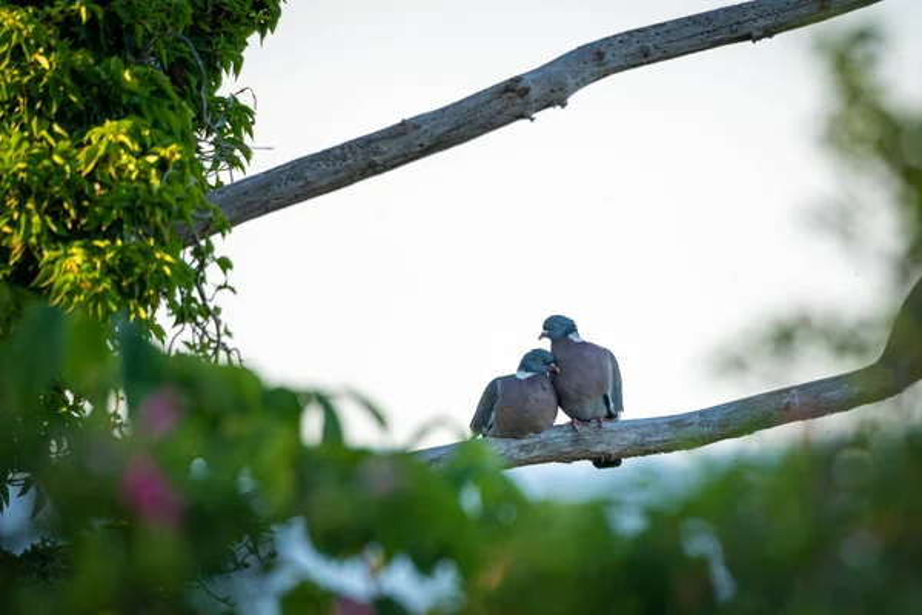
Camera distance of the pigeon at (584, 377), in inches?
177 in.
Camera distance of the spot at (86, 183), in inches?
149 in.
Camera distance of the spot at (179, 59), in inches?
164 in.
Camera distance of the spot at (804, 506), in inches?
83 in.
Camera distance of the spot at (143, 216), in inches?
150 in.
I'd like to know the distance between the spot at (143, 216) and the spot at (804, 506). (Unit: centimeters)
199 cm.
